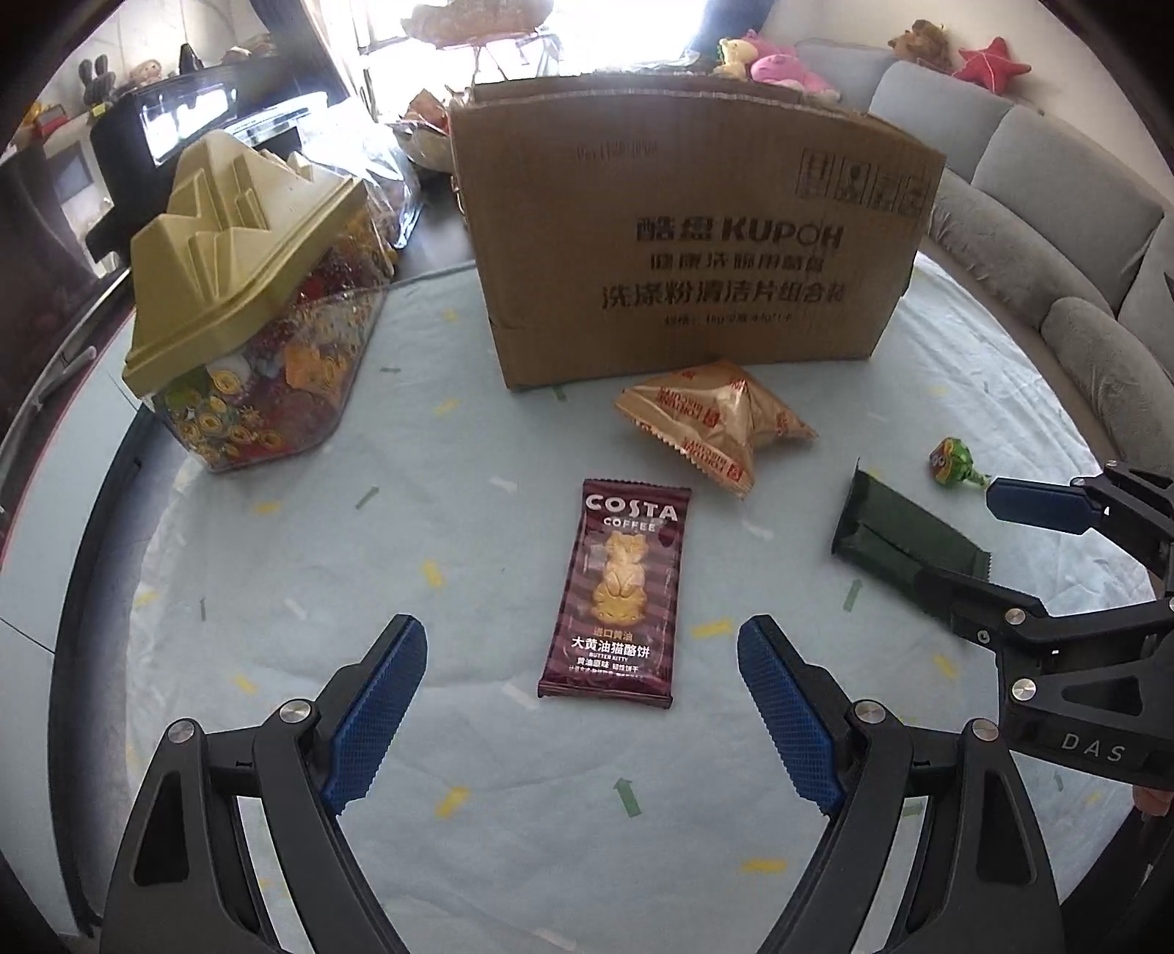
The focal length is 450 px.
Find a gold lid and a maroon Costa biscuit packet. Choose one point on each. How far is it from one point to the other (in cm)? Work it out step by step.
Gold lid: at (246, 223), depth: about 15.7 cm
Maroon Costa biscuit packet: at (617, 614), depth: about 15.6 cm
Difference in the image plane: about 26.9 cm
Depth difference = 15.7 - 15.6 = 0.1 cm
Straight-line distance = sqrt(difference in the image plane^2 + depth difference^2) = sqrt(26.9^2 + 0.1^2) = 26.9 cm
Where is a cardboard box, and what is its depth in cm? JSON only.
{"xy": [654, 223], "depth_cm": 15.7}
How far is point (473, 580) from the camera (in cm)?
17.6
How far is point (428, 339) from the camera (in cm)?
26.8
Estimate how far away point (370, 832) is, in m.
0.119
